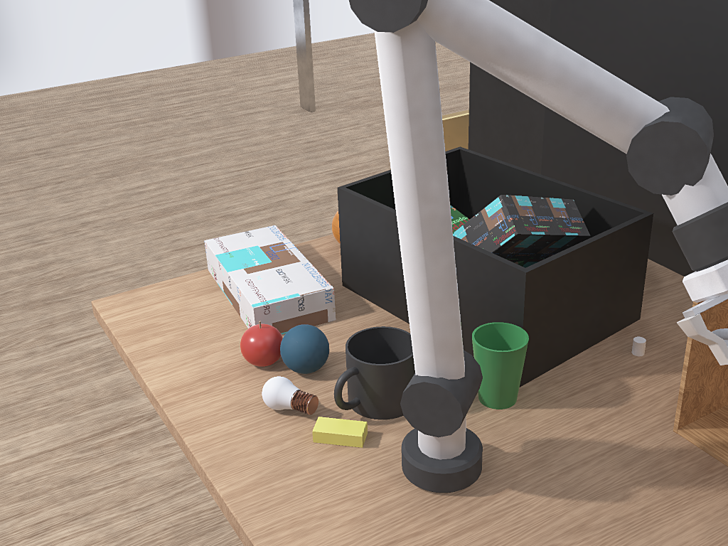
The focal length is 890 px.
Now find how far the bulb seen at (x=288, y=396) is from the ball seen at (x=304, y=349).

~81mm

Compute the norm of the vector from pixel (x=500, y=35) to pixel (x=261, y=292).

~636mm

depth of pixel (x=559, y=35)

~1685mm

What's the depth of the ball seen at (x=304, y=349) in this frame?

~1179mm

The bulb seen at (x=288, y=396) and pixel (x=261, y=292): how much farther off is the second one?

~190mm

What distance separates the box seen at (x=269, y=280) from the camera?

~1343mm

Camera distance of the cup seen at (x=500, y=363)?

~1091mm

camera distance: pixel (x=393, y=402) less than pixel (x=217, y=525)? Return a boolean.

True

